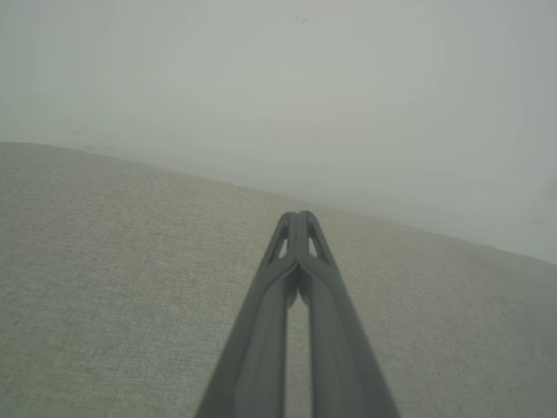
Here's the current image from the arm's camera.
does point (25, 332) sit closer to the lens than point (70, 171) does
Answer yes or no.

yes

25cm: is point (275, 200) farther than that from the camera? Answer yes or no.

yes

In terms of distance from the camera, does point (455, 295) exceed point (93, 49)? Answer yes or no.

no

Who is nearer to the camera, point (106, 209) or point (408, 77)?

Point (106, 209) is closest.

